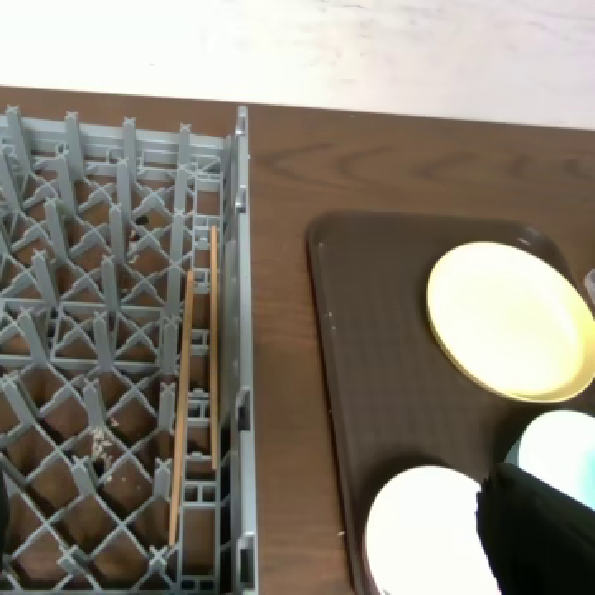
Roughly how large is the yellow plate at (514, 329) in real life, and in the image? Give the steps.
Physical size: about 18.2 cm
Edges: (444, 256), (578, 390)
Apparent size = sqrt((578 - 444)^2 + (390 - 256)^2) = 190 px
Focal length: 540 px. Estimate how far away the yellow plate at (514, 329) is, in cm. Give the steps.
Depth = focal length * physical size / apparent size = 540 * 18.2 / 190 = 51.7 cm
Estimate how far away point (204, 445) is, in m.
0.44
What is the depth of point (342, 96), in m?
0.69
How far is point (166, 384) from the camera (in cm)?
46.3
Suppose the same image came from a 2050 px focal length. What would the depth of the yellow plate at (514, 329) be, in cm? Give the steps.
Depth = focal length * physical size / apparent size = 2050 * 18.2 / 190 = 196.4 cm
